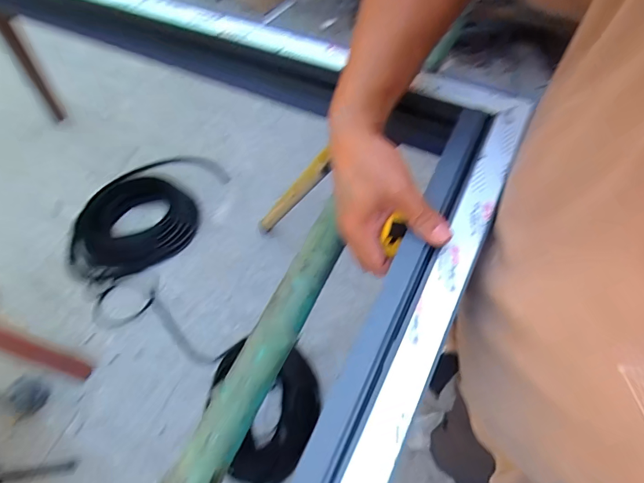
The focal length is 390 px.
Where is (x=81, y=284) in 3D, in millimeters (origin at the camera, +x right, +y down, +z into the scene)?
(-1052, 188, 1688)

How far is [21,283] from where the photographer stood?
1.79m

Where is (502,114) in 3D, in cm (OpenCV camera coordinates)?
(20.2, -14.2, 43.3)

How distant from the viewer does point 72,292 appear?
167.6 cm

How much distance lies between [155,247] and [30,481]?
2.942ft

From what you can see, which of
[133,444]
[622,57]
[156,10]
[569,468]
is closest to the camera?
[622,57]

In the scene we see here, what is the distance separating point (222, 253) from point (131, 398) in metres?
0.66

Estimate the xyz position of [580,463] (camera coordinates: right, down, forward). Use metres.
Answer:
(0.181, 0.156, 0.271)

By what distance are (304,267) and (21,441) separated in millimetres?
1587

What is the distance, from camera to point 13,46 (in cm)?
163.6

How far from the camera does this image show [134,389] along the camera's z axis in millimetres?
1486

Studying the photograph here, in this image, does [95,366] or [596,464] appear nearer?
[596,464]

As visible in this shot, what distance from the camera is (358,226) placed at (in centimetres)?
37.8

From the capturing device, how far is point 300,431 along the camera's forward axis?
131.5 cm

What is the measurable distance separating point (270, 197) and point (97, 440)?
1194 millimetres

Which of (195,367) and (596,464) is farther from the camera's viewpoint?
(195,367)

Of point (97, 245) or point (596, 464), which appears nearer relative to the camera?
point (596, 464)

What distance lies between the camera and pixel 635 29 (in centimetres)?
23.1

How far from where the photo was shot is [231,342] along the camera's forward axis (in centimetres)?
154.0

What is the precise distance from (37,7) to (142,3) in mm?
309

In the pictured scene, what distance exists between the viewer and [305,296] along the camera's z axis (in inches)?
18.16

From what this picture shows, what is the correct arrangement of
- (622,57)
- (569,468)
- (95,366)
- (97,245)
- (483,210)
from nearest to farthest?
1. (622,57)
2. (569,468)
3. (483,210)
4. (95,366)
5. (97,245)

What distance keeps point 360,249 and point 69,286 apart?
177.1 centimetres
